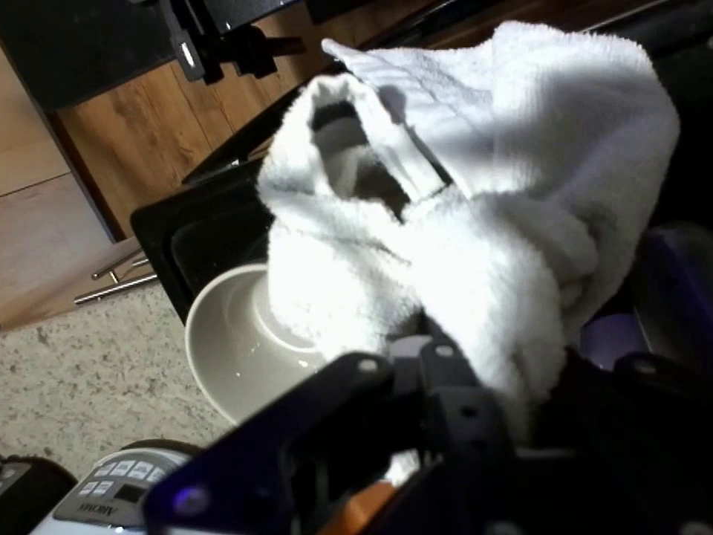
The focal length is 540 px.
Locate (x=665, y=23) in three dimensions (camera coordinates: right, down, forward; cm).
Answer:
(19.2, -15.1, 33.5)

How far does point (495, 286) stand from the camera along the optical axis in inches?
4.82

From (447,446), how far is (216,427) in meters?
0.589

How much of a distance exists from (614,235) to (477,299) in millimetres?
46

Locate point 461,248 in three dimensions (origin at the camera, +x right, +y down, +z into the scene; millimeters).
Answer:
(26, -5, 133)

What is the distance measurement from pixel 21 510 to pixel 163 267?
1.386 feet

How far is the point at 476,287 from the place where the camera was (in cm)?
12.5

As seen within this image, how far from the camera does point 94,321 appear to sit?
0.616 m

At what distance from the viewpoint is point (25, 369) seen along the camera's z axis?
26.77 inches

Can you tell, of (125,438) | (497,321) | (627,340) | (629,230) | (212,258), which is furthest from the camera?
(125,438)

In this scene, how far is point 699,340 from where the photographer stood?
0.259 metres

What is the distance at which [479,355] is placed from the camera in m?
0.118

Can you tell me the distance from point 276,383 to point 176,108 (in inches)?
45.76

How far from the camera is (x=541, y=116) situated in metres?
0.146

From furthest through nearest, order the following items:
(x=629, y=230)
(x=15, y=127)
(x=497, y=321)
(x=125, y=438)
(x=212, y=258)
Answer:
1. (x=15, y=127)
2. (x=125, y=438)
3. (x=212, y=258)
4. (x=629, y=230)
5. (x=497, y=321)

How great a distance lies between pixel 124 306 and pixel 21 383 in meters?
0.220

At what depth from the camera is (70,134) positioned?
1543 mm

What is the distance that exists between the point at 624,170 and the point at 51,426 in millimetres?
766

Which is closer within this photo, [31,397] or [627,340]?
[627,340]

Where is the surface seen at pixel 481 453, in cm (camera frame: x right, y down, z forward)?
(2.0, 3.0, 8.7)

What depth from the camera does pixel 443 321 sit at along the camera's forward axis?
132mm

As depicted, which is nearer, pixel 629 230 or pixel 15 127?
pixel 629 230

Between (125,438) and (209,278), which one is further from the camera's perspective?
(125,438)
